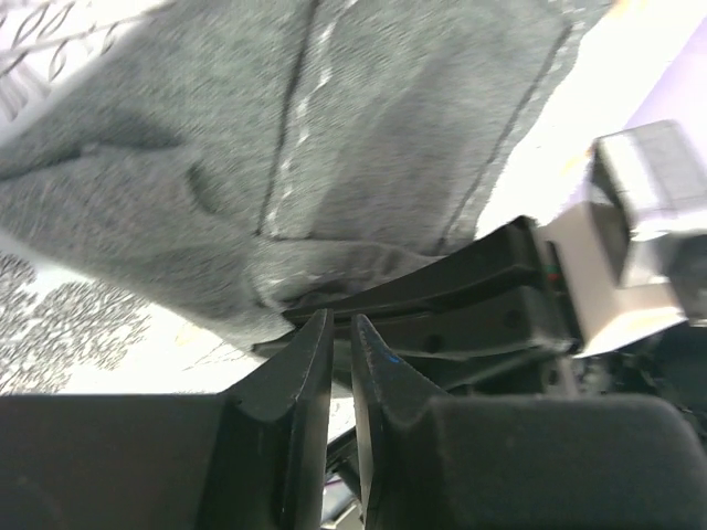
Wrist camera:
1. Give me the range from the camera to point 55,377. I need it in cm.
15.0
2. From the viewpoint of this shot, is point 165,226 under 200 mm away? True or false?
true
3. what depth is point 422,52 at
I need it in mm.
172
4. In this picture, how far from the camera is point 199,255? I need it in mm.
156
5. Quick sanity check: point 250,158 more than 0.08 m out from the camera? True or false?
true
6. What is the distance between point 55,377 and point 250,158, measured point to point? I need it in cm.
10.3
